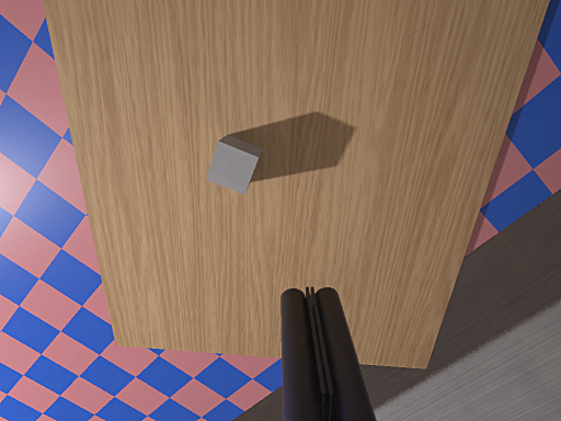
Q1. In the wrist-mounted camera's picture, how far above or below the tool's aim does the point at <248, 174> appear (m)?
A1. 0.032 metres up relative to the gripper axis.

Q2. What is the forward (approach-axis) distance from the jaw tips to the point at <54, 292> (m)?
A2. 0.113 metres forward.

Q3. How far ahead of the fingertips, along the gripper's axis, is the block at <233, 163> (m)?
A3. I'd say 0.077 metres.

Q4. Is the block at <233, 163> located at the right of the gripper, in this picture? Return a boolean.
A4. false

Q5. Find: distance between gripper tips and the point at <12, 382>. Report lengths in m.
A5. Around 0.348 metres, I'd say.

